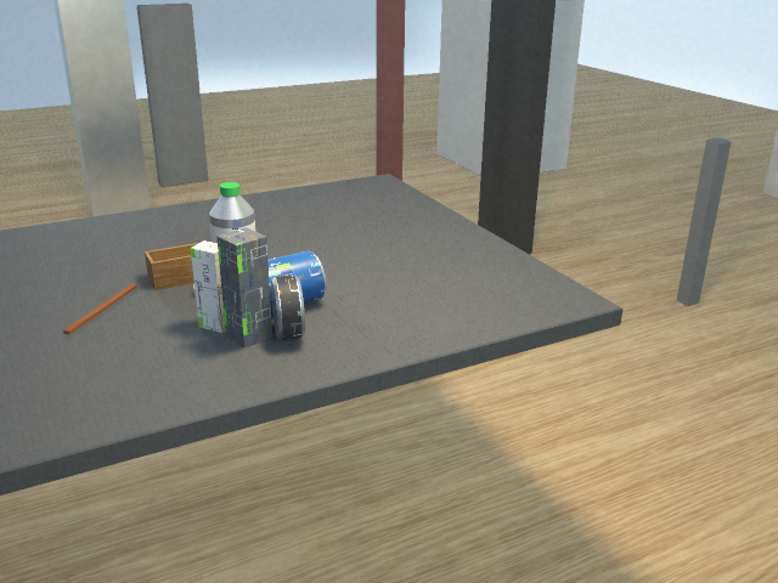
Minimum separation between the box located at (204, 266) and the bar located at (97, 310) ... 155 millimeters
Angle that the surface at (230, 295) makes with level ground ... 90 deg
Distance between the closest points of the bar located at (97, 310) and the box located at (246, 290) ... 203 millimeters
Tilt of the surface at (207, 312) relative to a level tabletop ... 90 deg
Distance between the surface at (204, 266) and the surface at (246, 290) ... 75 millimeters
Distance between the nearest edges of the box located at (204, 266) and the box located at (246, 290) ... 12 millimeters
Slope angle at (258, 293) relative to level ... 90 deg
